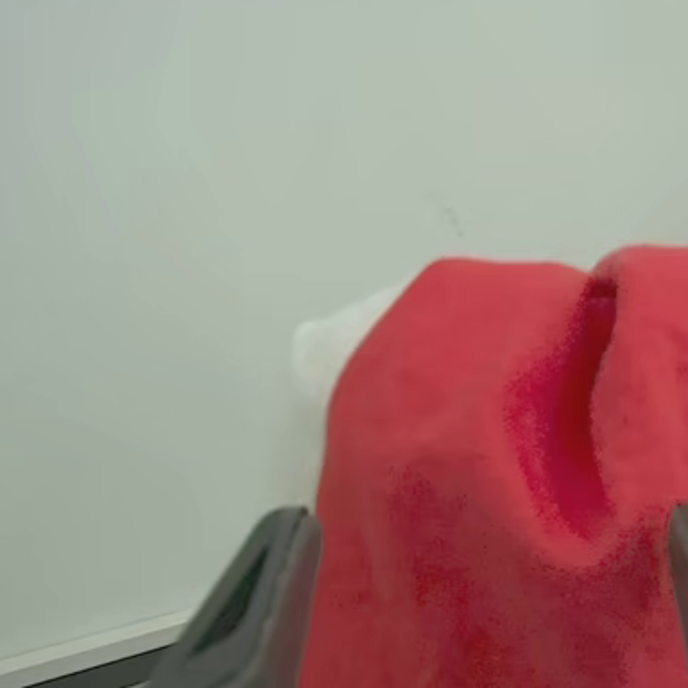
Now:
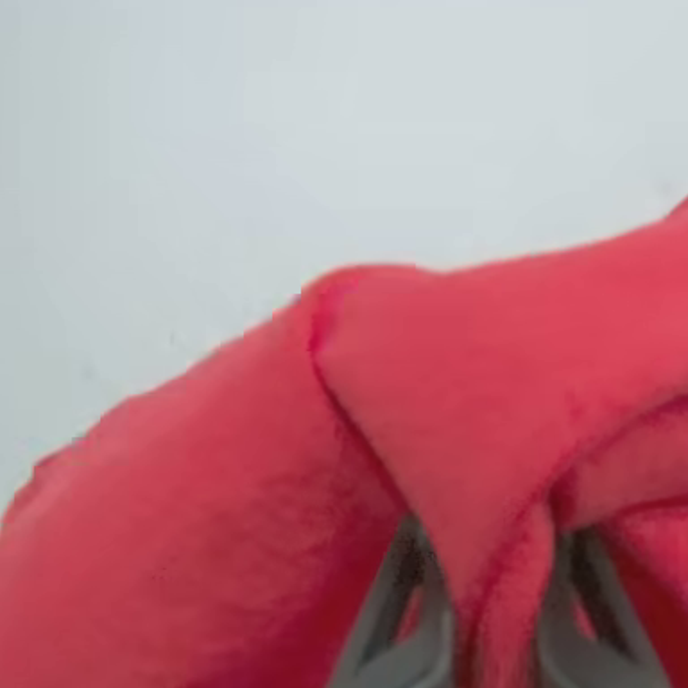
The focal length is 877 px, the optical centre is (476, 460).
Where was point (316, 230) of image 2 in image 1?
[75, 218]
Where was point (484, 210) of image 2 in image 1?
[257, 220]
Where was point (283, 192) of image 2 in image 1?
[41, 176]
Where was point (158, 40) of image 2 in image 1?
out of view
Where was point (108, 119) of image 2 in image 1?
out of view
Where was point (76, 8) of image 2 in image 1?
out of view
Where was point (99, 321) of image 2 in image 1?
out of view
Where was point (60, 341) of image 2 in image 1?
out of view
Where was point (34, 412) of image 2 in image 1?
out of view
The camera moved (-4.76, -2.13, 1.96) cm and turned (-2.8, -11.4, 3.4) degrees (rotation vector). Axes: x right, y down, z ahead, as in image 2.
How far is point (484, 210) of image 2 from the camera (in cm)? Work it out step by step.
Same point in image 1: (257, 220)
Lens distortion: small
Without the rotation = (257, 220) rotated by (2.8, 11.4, -3.4) degrees = (419, 189)
Parallax in x = 419 - 484 = -65 px
Pixels from centre = 419 - 476 = -57 px
Depth = (focal length * move right - pixels from centre * move ahead) / parallax = (877 * (-4.76) - (-57) * 1.96) / (-65) = (-4174.52 - (-111.72)) / (-65) = -4062.8 / (-65) = 62.5 cm
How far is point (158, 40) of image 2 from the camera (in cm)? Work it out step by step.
Same point in image 1: out of view, so can't triangulate
Depth by eye: about 47.3 cm
